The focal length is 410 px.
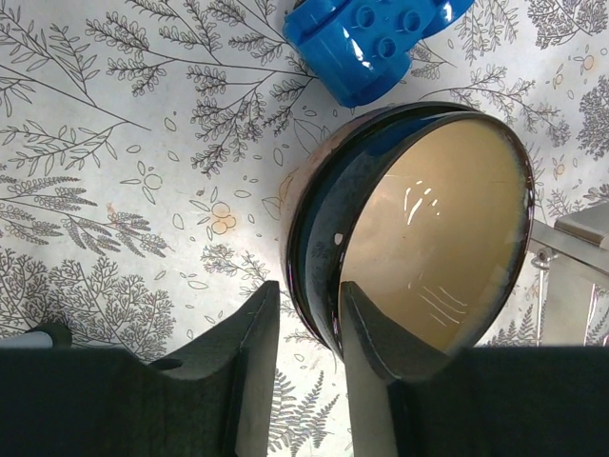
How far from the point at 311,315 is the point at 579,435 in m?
0.14

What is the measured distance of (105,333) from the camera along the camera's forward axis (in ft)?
0.73

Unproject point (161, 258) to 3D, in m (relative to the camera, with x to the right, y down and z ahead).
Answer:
(-0.076, 0.016, 0.220)

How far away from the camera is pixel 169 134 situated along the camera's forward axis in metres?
0.20

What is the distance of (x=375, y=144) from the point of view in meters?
0.15

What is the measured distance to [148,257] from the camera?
0.22m

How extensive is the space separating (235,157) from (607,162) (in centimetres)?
28.3

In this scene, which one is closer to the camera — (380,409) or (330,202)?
(380,409)

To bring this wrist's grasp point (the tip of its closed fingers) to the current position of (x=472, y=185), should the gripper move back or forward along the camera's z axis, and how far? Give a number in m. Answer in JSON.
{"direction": "forward", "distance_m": 0.033}

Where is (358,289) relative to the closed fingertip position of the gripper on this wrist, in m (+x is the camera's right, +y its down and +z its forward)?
(0.014, -0.001, -0.018)

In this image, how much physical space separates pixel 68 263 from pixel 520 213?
0.22m

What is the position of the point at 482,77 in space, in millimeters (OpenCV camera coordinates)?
(109, -92, 245)

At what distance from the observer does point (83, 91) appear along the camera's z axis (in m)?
0.18

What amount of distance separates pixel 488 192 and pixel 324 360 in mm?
160

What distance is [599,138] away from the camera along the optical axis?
0.959 ft

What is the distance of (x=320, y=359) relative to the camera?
27.8 centimetres

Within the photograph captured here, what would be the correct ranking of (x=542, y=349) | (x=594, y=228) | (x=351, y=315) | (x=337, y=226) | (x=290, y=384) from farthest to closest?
(x=290, y=384) → (x=594, y=228) → (x=337, y=226) → (x=351, y=315) → (x=542, y=349)

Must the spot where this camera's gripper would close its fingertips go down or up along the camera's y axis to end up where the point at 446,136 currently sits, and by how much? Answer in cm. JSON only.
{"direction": "up", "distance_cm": 5.8}

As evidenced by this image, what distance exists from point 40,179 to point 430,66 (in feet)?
0.69

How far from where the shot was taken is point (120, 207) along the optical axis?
0.20m

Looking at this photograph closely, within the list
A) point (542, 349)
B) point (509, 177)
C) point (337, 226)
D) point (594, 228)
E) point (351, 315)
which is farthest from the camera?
point (594, 228)

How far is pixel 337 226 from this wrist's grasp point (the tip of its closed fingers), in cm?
2.3

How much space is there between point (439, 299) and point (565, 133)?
17.5 cm

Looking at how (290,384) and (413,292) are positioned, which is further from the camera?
(290,384)

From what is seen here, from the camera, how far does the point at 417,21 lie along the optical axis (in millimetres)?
179

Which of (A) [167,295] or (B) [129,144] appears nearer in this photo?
(B) [129,144]

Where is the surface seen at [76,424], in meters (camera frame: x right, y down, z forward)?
(-0.017, 0.015, 0.031)
